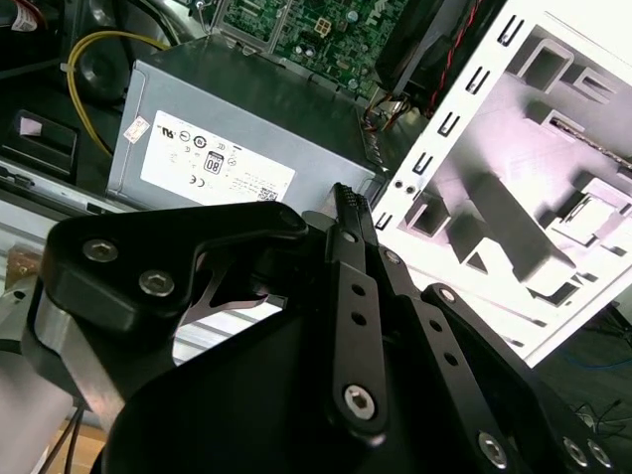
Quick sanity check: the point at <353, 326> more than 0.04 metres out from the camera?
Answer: yep
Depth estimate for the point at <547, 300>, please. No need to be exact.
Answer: The depth is 0.41 metres.
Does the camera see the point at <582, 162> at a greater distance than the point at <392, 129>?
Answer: yep
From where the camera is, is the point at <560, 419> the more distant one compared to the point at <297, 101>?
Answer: nope
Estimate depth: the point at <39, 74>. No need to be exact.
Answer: Depth: 0.32 metres.
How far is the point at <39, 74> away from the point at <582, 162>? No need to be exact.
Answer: Looks like 0.48 metres.
